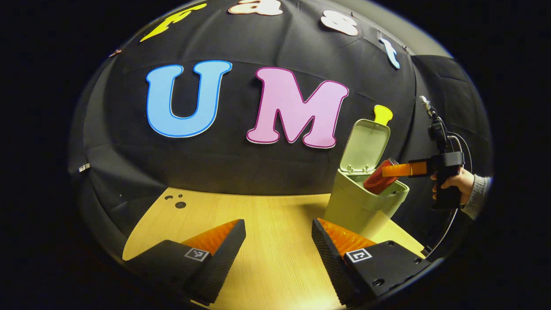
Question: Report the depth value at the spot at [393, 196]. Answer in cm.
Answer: 24.8 centimetres

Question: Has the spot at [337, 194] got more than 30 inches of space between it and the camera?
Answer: nope

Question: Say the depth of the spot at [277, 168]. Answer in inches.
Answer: 22.0 inches

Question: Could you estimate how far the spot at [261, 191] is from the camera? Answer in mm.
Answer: 608 millimetres

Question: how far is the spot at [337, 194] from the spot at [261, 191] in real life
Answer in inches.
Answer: 13.2 inches

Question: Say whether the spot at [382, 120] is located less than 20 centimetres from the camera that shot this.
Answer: nope

